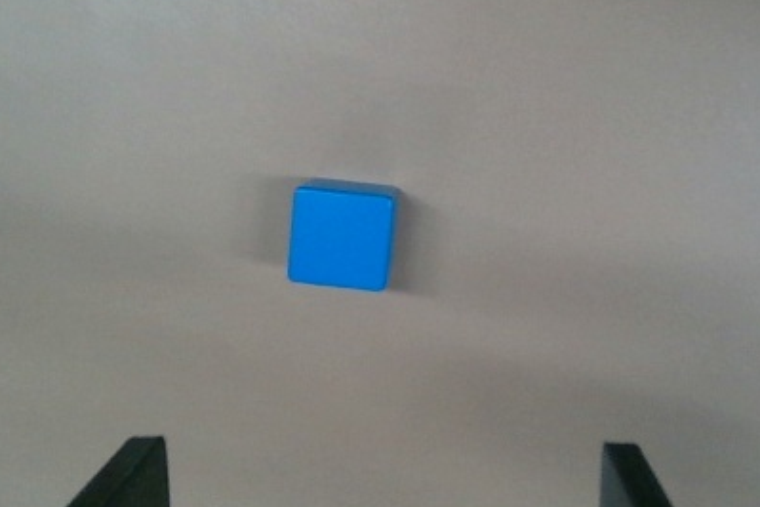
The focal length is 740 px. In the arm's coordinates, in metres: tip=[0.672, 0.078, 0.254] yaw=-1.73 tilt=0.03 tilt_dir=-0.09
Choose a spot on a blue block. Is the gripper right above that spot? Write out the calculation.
Blue block: at (341, 246)
Spot straight below the gripper: (418, 257)
Error right in the image ≈ -0.037 m
Error up in the image ≈ 0.014 m
Image right, in the arm's axes = (cos(yaw), sin(yaw)) = (cos(-1.73), sin(-1.73)) = (-0.159, -0.987)
Image up, in the arm's axes = (-sin(yaw), cos(yaw)) = (0.987, -0.159)
Move = error right × image right + error up × image up = -0.037 × (-0.159, -0.987) + 0.014 × (0.987, -0.159) = (0.020, 0.034) m
Target = tip + move = (0.672, 0.078) + (0.020, 0.034) = (0.692, 0.112) m
Distance to move = √(0.020² + 0.034²) = 0.039 m
Lined up (within 0.02 m)? 0.039 ≥ 0.02, so no
